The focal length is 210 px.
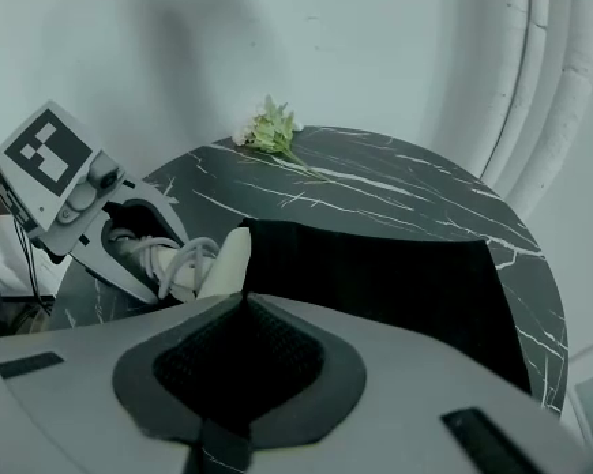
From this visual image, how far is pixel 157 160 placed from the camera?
1.430 ft

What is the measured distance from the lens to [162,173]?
1.221ft

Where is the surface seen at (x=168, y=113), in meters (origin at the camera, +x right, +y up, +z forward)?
(-0.301, 0.294, 0.372)

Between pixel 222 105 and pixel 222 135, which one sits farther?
pixel 222 135

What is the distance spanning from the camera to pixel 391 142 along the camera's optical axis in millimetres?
489

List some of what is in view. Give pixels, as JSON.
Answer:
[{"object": "bag", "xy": [397, 274]}]

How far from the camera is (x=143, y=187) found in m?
0.172

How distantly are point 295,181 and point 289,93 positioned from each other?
294mm

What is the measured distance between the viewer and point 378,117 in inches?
24.25

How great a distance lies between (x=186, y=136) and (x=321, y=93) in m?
0.392

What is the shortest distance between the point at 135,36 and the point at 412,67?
31.69 inches

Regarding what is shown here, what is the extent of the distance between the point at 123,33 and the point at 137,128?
0.762 feet

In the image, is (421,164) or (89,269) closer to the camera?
(89,269)

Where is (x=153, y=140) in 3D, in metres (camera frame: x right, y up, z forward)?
(-0.356, 0.237, 0.398)

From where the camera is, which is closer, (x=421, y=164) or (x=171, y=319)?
(x=171, y=319)

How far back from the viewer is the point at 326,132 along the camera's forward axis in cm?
51.4

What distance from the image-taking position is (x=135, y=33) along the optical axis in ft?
0.695

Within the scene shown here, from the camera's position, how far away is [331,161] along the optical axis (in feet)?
1.355
